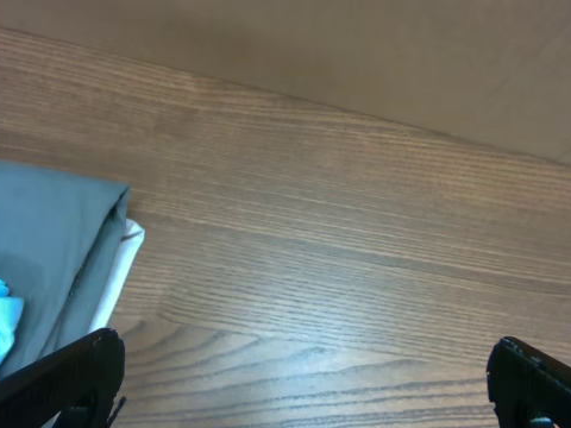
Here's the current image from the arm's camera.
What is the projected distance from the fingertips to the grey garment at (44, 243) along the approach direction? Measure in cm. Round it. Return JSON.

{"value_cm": 14}

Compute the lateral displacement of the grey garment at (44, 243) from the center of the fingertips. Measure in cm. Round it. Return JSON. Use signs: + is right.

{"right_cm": -17}

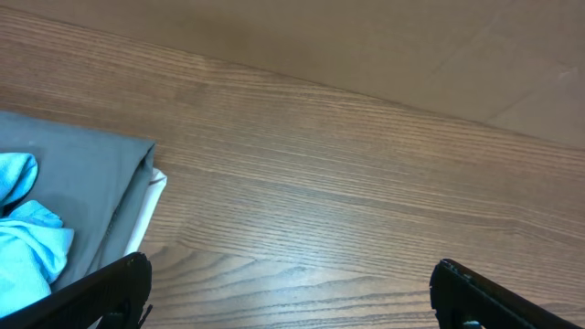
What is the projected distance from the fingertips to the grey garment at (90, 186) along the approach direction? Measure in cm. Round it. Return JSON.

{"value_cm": 14}

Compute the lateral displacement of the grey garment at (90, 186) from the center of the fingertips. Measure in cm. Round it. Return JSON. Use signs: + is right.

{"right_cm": -16}

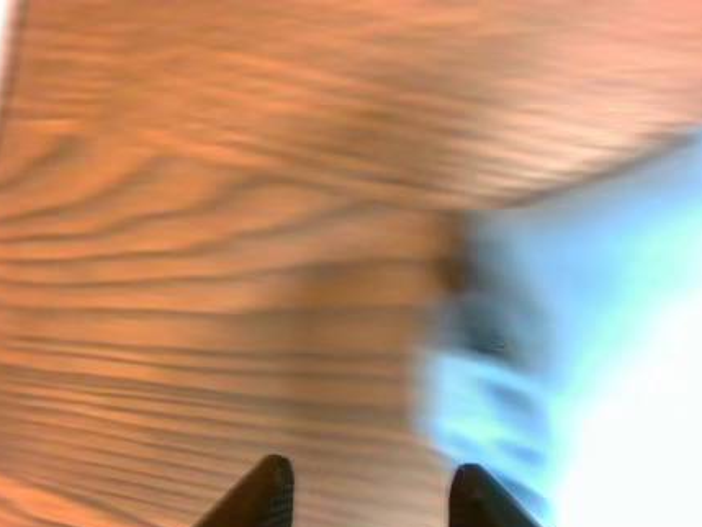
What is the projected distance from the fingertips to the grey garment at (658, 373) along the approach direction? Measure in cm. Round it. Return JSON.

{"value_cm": 6}

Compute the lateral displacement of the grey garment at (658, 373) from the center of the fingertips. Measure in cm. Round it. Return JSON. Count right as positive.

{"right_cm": 8}

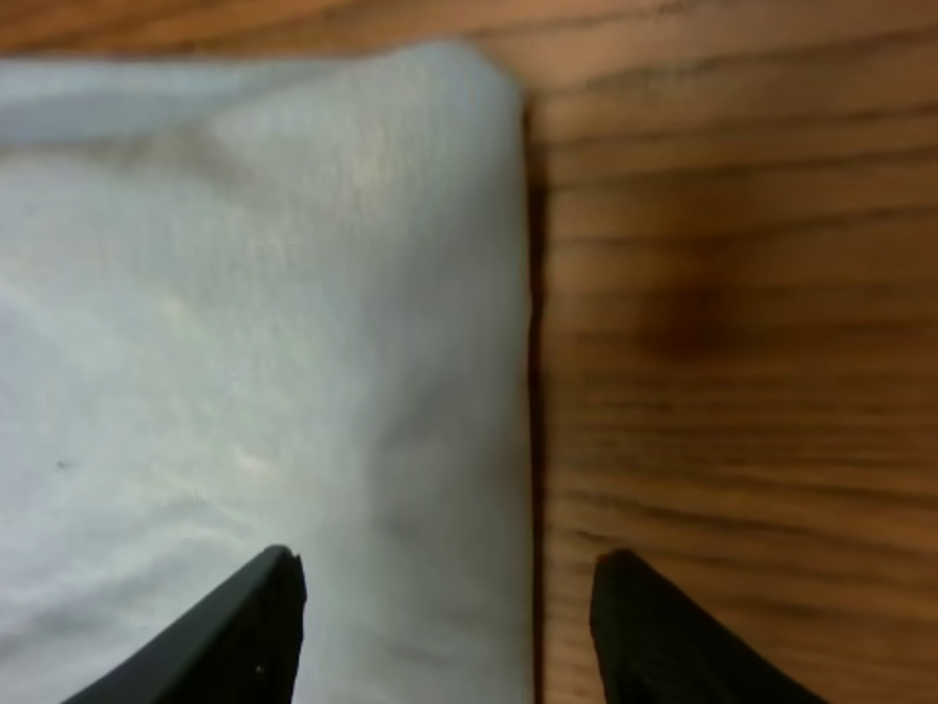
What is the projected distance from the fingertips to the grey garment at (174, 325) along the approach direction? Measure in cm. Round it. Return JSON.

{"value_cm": 7}

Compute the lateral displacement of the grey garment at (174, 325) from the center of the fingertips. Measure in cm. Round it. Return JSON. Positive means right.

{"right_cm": -6}

